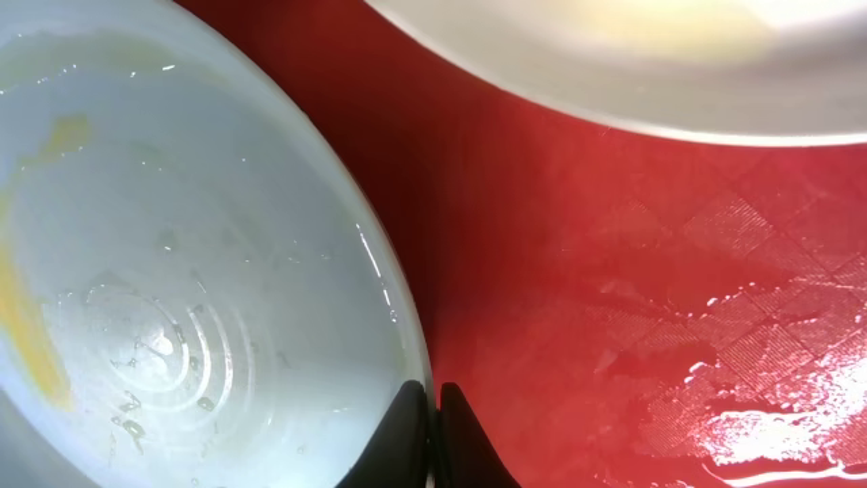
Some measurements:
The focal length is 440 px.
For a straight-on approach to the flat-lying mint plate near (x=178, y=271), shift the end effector 6 centimetres left and 2 centimetres up.
